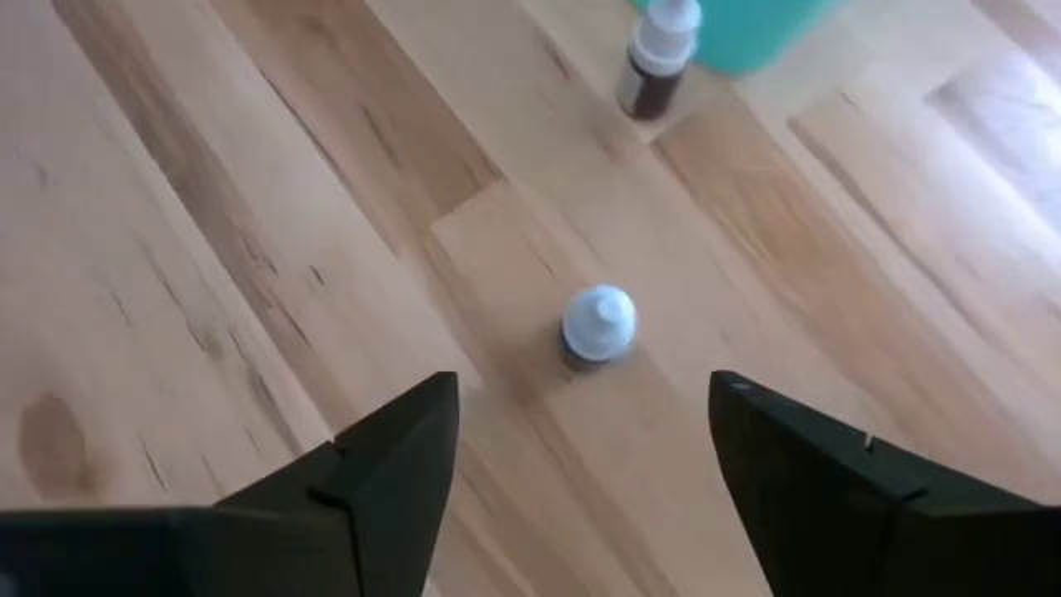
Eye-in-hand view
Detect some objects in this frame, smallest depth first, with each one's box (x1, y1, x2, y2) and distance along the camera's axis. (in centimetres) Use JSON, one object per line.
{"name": "small white-capped bottle", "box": [560, 285, 637, 370], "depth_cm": 12.3}
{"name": "small white-capped bottle", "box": [617, 0, 703, 119], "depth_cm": 14.8}

